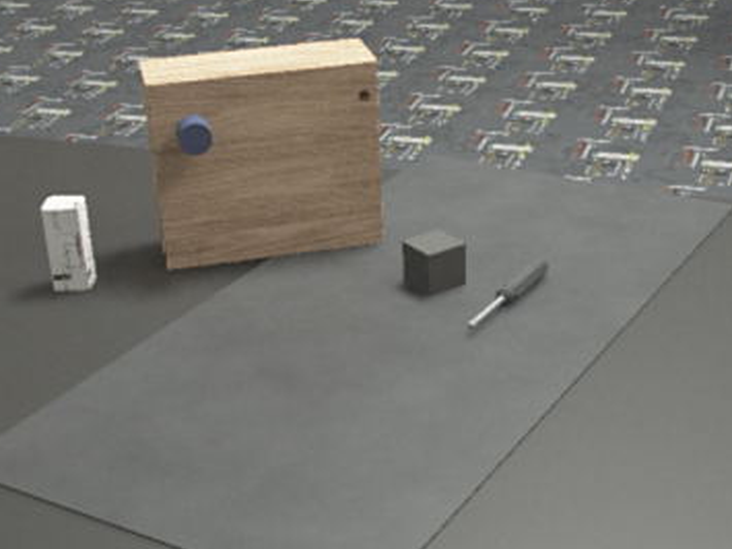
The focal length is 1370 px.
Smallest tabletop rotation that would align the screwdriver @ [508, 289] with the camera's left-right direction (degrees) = 58
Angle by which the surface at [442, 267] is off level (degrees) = 90
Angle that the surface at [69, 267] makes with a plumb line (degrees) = 0
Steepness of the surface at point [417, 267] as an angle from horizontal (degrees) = 90
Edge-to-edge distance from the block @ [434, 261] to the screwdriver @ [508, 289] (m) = 0.037
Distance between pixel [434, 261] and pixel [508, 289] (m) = 0.063
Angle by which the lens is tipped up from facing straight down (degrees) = 65
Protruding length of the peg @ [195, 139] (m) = 0.022
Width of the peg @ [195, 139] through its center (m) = 0.027
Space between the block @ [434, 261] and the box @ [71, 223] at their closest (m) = 0.259
